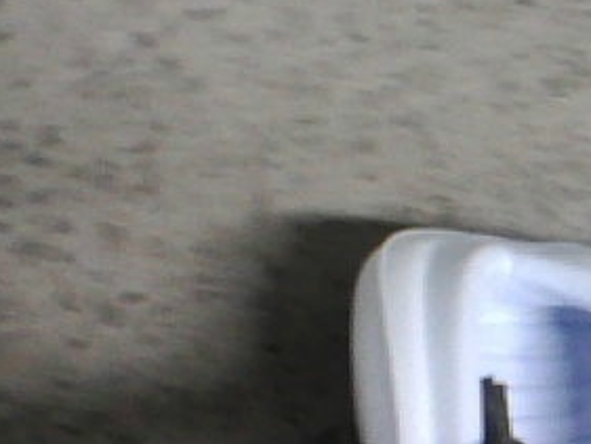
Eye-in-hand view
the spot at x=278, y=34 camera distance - 15 centimeters
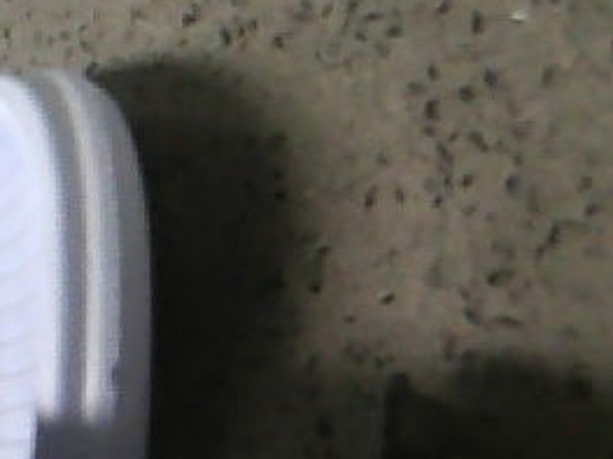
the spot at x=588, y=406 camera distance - 13 centimeters
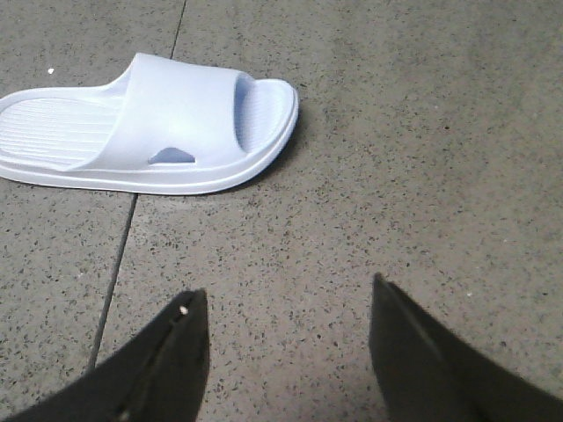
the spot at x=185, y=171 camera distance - 30 centimeters
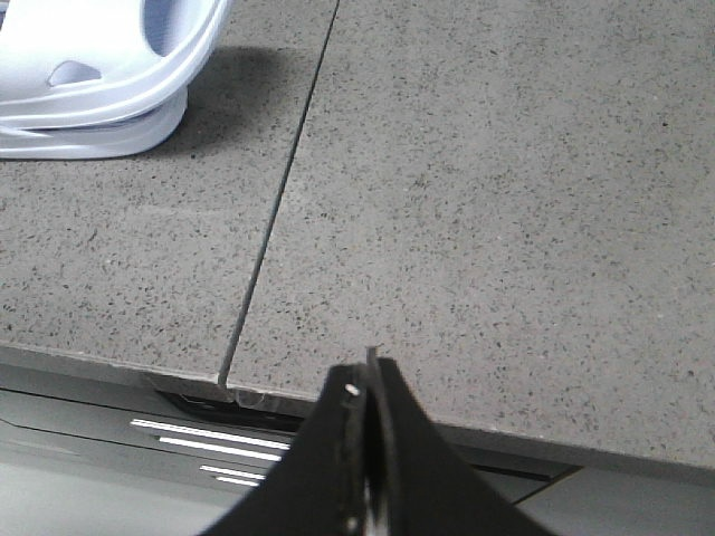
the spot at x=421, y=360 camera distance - 28 centimeters
